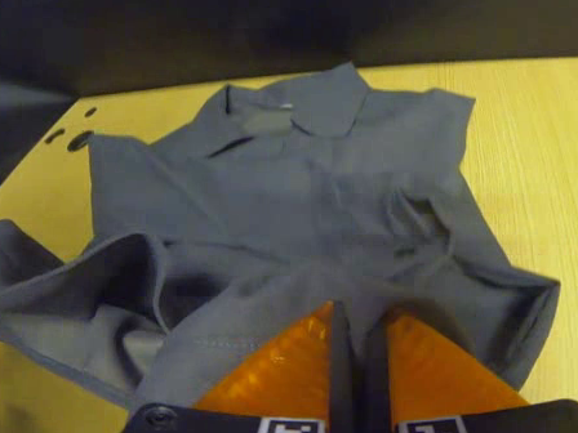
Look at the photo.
The collar at (x=302, y=107) — depth? I need it in centimetres. Round it.
=> 46
The spot at (x=203, y=236) — depth? I need it in centimetres. Round it.
=> 36
The spot at (x=262, y=388) — depth? I need it in centimetres. Round it.
=> 10
The spot at (x=359, y=186) — depth? I need it in centimetres. Round it.
=> 35
The spot at (x=472, y=40) — depth? I need it in centimetres. Round it.
=> 41
